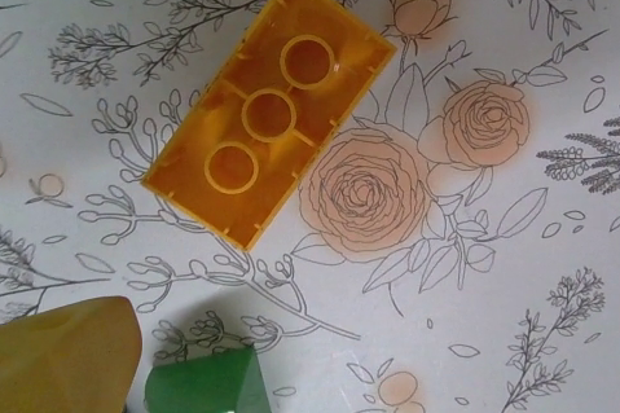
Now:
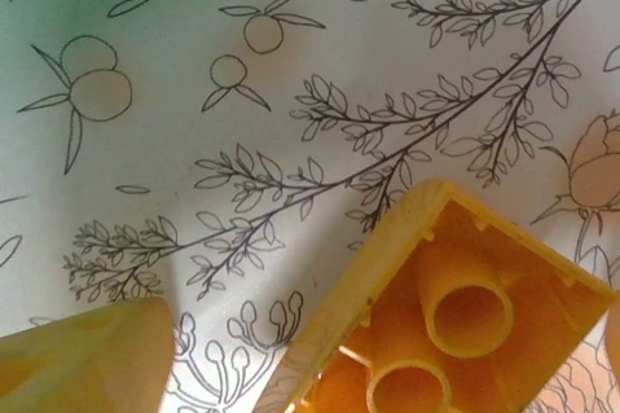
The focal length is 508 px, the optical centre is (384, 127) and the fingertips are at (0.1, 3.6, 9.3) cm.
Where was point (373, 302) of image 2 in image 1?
[245, 41]
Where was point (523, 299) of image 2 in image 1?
[345, 59]
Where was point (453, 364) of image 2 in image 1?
[298, 96]
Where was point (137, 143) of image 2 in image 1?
out of view
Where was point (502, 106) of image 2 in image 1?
out of view
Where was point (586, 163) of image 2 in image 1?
[405, 4]
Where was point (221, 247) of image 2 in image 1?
[159, 48]
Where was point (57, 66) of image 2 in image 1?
out of view
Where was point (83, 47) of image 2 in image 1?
out of view
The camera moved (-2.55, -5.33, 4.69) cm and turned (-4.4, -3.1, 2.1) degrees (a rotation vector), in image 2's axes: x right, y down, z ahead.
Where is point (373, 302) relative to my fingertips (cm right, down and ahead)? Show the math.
Same point in image 1: (245, 41)
Lens distortion: small
With the camera's turn undone = (245, 41) rotated by (4.4, 3.1, -2.1) degrees = (268, 6)
Shift in y = 6 − 302 = -296 px
Pixels from centre = 6 − 127 = -121 px
Depth = (focal length × move down − pixels from centre × move ahead) / shift = (508 × (-5.33) − (-121) × 4.69) / (-296) = (-2707.64 − (-567.49)) / (-296) = -2140.15 / (-296) = 7.2 cm
Right of the camera = (x − centre x) × depth / focal length = (373 − 384) × 7.2 / 508 = -0.2 cm
Down from the camera = (y − centre y) × depth / focal length = (302 − 127) × 7.2 / 508 = 2.5 cm
Offset = (right, down, depth) − fingertips = (-0.2, 2.5, 7.2) − (0.1, 3.6, 9.3) = (-0.3, -1.1, -2.1) cm
Between the fingers? no
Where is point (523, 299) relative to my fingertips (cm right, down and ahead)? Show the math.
Same point in image 1: (345, 59)
Lens distortion: small
With the camera's turn undone = (345, 59) rotated by (4.4, 3.1, -2.1) degrees = (369, 20)
Shift in y = 20 − 299 = -279 px
Pixels from centre = 20 − 127 = -107 px
Depth = (focal length × move down − pixels from centre × move ahead) / shift = (508 × (-5.33) − (-107) × 4.69) / (-279) = (-2707.64 − (-501.83)) / (-279) = -2205.81 / (-279) = 7.9 cm
Right of the camera = (x − centre x) × depth / focal length = (523 − 384) × 7.9 / 508 = 2.2 cm
Down from the camera = (y − centre y) × depth / focal length = (299 − 127) × 7.9 / 508 = 2.7 cm
Offset = (right, down, depth) − fingertips = (2.2, 2.7, 7.9) − (0.1, 3.6, 9.3) = (2.1, -0.9, -1.4) cm
Between the fingers? maybe
